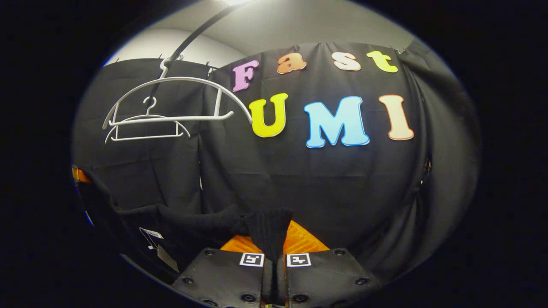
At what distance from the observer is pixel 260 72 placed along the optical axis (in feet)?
2.906

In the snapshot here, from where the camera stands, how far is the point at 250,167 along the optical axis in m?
0.957

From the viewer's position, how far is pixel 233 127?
1039 millimetres

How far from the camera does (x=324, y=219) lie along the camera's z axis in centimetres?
68.6

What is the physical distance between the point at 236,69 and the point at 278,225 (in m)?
1.406

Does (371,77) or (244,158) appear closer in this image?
(371,77)

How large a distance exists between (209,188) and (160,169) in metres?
0.531

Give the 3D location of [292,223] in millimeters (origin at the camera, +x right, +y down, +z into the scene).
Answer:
(16, 68, 109)

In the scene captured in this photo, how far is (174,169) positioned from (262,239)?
1318 millimetres

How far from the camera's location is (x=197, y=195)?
1.208 metres

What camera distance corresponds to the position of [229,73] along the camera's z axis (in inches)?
41.60

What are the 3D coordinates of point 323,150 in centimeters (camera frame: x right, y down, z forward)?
(26.2, -4.0, 70.9)

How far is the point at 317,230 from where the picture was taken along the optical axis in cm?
70.0

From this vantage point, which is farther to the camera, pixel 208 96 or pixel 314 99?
pixel 208 96

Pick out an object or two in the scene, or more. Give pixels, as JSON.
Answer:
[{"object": "white tag", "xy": [150, 233]}]

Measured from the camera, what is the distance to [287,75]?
79.6cm

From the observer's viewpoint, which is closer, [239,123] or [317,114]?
[317,114]

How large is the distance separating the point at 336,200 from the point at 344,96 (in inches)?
26.16
